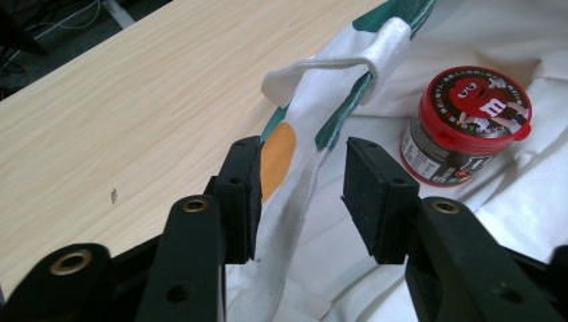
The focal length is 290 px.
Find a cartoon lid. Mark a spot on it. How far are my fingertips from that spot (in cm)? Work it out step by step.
Where the fingertips would meet: pixel (308, 180), depth ≈ 11.4 cm
Cartoon lid: pixel (480, 102), depth ≈ 18.9 cm
Forward = object depth - fingertip depth = 18.9 - 11.4 = 7.5 cm
Right of the fingertips ≈ 11.9 cm
Down from the fingertips ≈ -4.6 cm
Distance = √(forward² + right² + down²) = √(7.5² + 11.9² + (-4.6)²) = 14.8 cm
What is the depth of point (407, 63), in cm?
28.1
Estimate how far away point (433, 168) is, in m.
0.223
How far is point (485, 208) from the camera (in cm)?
21.7
